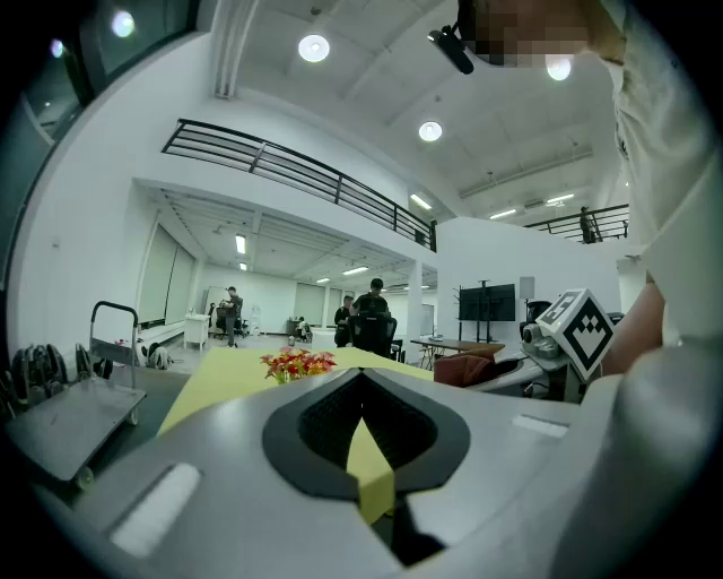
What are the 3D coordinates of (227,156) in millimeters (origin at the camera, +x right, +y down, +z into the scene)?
(-2010, -1966, 1807)

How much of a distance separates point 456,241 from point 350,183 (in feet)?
9.723

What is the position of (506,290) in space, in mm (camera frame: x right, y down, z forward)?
(2791, 68, 2687)

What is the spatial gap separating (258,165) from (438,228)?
178.43 inches

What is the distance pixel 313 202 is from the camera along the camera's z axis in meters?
2.458

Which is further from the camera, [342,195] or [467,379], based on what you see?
[342,195]

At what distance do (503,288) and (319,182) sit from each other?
4013mm

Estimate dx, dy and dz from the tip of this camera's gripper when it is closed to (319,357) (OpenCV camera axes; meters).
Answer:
(-0.099, 0.104, 0.243)

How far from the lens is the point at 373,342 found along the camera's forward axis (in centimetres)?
166.6

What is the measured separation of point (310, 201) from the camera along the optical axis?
2.428 m

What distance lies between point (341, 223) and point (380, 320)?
6.057 feet

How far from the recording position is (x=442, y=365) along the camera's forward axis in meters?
0.200

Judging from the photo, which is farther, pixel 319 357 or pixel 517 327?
pixel 517 327

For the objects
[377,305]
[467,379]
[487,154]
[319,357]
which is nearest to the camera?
[467,379]

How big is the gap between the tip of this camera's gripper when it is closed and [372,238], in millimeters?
3171

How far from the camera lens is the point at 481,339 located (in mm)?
2894

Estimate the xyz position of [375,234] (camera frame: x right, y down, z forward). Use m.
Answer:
(0.284, -0.992, 3.171)

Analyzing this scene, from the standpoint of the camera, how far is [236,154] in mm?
1898

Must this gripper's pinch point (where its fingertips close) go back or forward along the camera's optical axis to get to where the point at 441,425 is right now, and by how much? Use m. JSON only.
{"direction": "back", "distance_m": 0.064}

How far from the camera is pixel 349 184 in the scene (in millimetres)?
3159

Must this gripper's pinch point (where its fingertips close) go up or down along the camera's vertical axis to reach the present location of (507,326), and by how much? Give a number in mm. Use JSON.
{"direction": "down", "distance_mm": 721}

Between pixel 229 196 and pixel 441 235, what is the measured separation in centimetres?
477.3

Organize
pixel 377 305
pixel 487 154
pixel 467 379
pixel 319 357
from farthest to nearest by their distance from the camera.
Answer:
pixel 487 154
pixel 377 305
pixel 319 357
pixel 467 379

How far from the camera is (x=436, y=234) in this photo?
4531 millimetres

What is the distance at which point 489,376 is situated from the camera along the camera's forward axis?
6.15 inches

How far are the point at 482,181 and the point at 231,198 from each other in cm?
724.6

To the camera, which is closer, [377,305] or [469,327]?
[377,305]
